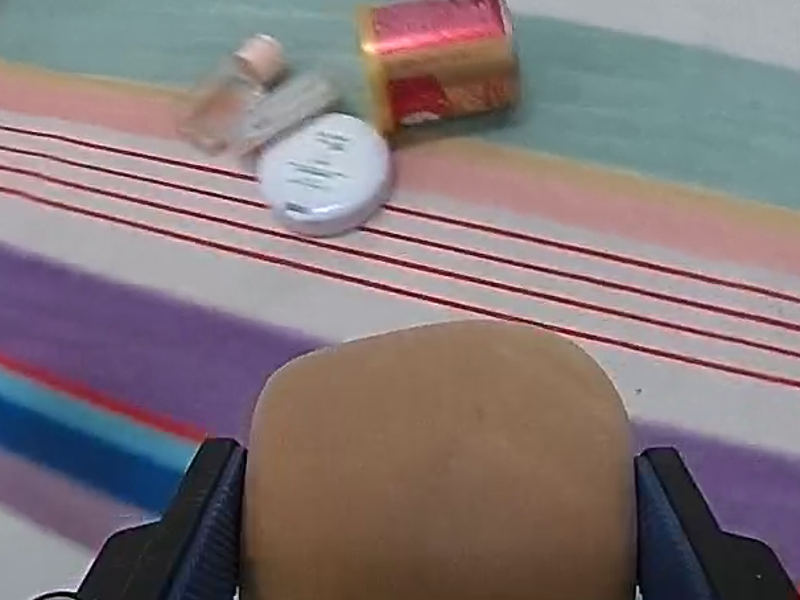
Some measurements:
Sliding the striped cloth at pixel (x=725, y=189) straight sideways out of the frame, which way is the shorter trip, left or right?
right
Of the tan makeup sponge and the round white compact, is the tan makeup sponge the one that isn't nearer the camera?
no
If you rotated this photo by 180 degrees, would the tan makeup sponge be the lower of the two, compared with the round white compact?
no
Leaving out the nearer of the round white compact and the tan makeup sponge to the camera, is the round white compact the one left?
yes
